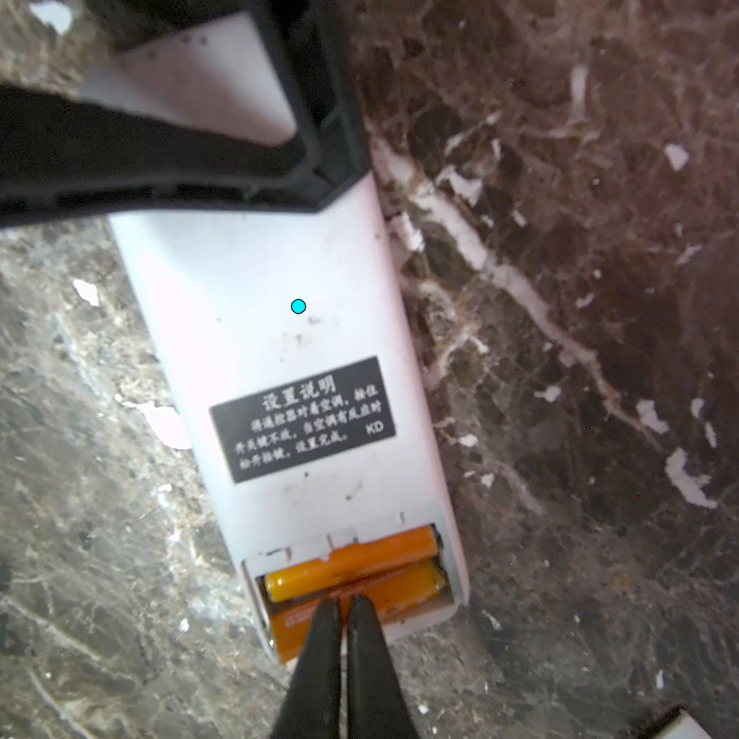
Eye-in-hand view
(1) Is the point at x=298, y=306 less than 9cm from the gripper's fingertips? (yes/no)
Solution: yes
